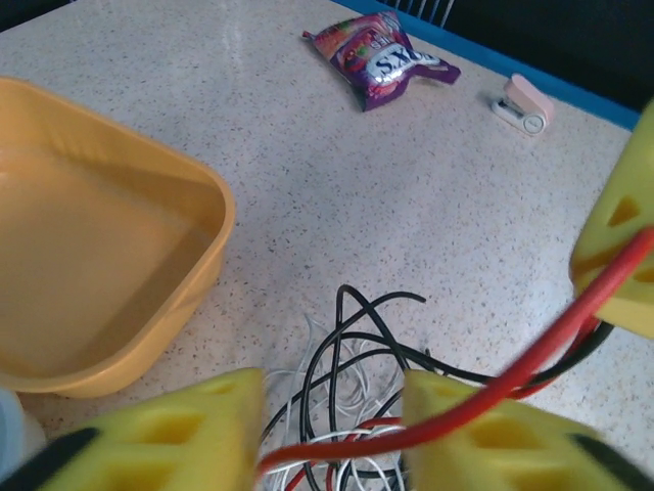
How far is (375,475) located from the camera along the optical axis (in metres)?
0.235

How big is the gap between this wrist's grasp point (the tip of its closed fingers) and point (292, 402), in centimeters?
17.6

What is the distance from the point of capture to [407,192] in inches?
14.65

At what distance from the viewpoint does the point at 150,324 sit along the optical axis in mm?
201

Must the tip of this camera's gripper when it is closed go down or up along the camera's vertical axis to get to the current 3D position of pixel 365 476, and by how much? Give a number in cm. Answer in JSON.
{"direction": "down", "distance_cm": 10.2}

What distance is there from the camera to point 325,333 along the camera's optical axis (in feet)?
0.932

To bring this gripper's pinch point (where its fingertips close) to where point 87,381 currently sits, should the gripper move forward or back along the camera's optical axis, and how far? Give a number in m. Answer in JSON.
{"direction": "forward", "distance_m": 0.089}

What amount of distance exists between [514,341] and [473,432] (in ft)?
0.858

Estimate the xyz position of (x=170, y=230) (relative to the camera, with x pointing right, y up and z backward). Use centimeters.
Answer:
(-12.1, 1.1, -30.7)

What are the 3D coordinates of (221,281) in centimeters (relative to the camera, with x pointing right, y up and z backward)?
(-7.8, -2.7, -29.4)

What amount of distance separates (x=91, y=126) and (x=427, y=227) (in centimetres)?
27.6

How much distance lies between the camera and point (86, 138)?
296 mm

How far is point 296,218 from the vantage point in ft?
1.105

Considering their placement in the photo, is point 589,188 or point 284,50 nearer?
point 589,188

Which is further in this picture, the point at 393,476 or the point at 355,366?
the point at 355,366

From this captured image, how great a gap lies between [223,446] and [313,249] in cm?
26.0

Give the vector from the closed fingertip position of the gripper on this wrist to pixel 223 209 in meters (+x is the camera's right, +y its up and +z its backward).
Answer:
(-0.068, 0.057, -0.164)

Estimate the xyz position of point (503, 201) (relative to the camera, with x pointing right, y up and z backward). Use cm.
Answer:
(17.1, 4.3, -38.5)

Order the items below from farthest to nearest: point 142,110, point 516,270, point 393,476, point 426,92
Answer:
1. point 426,92
2. point 142,110
3. point 516,270
4. point 393,476

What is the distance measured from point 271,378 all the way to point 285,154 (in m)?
0.207

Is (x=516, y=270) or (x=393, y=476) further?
(x=516, y=270)

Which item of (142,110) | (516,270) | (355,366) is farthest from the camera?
(142,110)

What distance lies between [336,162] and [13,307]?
10.79 inches

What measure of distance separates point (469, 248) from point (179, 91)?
12.68 inches

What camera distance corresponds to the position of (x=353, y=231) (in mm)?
338

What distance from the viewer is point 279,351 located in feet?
0.893

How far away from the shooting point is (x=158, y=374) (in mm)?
252
